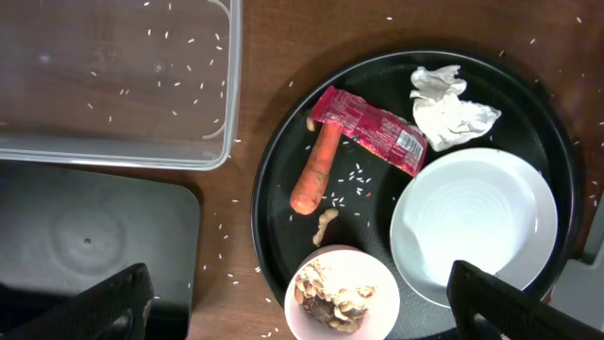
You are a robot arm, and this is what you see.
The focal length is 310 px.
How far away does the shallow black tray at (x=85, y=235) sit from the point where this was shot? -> From the lens, the shallow black tray at (x=85, y=235) is about 347 mm away.
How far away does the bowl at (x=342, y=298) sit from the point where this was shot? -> From the lens, the bowl at (x=342, y=298) is about 339 mm away.
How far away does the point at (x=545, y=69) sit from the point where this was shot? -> From the lens, the point at (x=545, y=69) is about 338 mm away.
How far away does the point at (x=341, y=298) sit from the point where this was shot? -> From the lens, the point at (x=341, y=298) is about 339 mm away.
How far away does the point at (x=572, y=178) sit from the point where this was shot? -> From the lens, the point at (x=572, y=178) is about 336 mm away.
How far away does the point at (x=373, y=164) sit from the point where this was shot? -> From the lens, the point at (x=373, y=164) is about 345 mm away.
